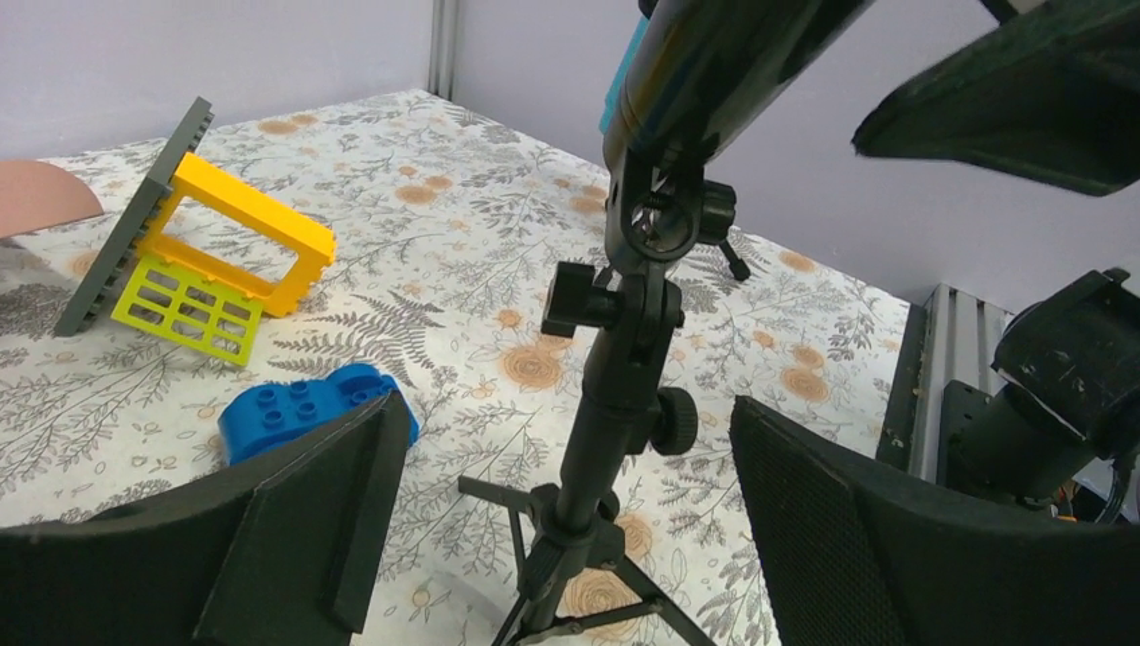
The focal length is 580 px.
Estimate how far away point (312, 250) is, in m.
0.37
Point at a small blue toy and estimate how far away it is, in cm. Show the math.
Position in the image: (274, 411)
Endpoints: (222, 435), (374, 368)
Apparent size = sqrt((374 - 222)^2 + (435 - 368)^2) = 166 px
True size: about 8.4 cm
Depth = focal length * true size / apparent size = 580 * 8.4 / 166 = 29.3 cm
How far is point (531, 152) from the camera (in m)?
0.73
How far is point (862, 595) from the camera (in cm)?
8.0
